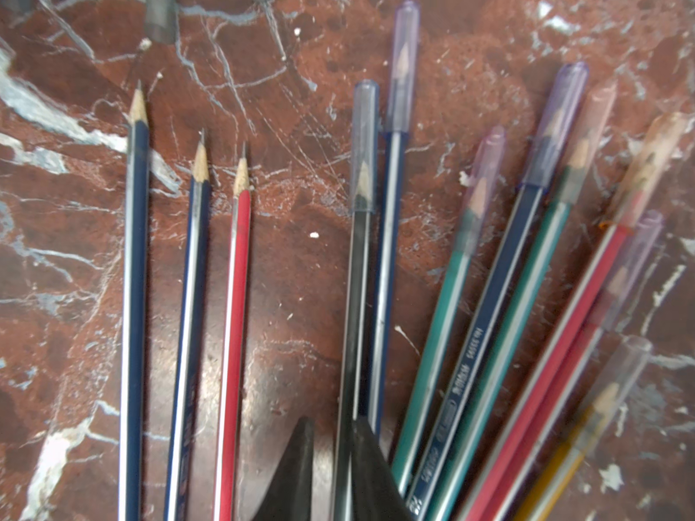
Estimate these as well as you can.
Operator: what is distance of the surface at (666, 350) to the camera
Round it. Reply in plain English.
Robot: 5 inches.
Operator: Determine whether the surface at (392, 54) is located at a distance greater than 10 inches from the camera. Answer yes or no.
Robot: No.
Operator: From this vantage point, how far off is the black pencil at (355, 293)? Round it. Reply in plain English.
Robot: It's about 4 inches away.
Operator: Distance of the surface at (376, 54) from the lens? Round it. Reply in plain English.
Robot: 5 inches, roughly.
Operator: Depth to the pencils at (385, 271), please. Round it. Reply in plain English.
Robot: Roughly 4 inches.
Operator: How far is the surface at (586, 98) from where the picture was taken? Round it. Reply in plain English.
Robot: Roughly 5 inches from the viewpoint.
